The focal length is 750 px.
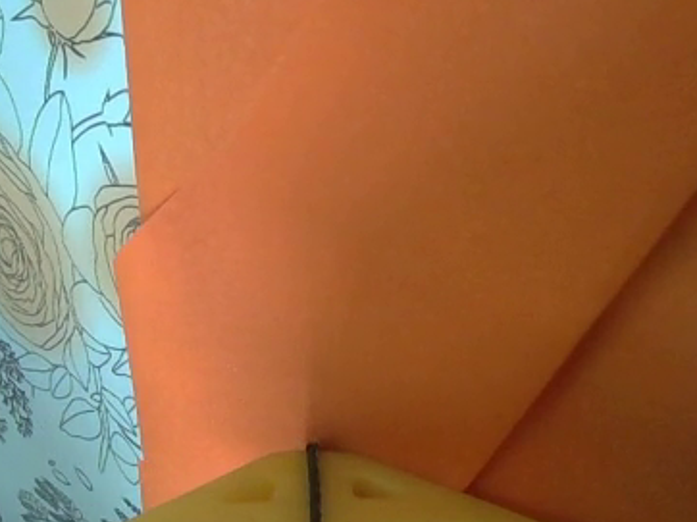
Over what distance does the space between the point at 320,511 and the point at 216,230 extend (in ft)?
0.114

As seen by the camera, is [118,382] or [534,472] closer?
[534,472]

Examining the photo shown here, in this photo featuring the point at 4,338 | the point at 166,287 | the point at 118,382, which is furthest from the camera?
the point at 4,338

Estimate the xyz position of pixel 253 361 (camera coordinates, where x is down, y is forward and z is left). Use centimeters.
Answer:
(1.3, 9.6, 1.2)

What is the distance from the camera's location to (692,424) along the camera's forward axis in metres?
0.064

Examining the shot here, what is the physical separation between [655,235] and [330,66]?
33 millimetres

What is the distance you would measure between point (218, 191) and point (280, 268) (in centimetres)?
1.2

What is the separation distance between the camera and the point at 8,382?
152 millimetres

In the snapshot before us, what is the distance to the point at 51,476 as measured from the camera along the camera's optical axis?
155 mm

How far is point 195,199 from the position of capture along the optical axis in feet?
0.299

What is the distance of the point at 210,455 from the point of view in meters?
0.109

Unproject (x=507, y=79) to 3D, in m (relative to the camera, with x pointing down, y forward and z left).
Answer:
(-0.015, 0.062, -0.013)

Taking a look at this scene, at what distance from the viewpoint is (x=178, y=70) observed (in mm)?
85

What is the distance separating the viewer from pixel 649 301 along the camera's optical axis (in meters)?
0.062

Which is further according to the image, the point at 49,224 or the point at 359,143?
the point at 49,224

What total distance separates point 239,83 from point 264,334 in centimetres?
3.1

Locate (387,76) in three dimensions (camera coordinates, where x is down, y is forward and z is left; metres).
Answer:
(-0.017, 0.069, -0.004)

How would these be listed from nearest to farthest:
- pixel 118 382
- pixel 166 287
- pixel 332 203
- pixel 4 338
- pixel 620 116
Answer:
pixel 620 116 < pixel 332 203 < pixel 166 287 < pixel 118 382 < pixel 4 338

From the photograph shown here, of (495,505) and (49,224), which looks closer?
(495,505)

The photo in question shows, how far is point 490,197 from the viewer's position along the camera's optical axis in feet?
0.220

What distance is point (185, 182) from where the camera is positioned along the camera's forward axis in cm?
9.1

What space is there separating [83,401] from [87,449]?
12 mm
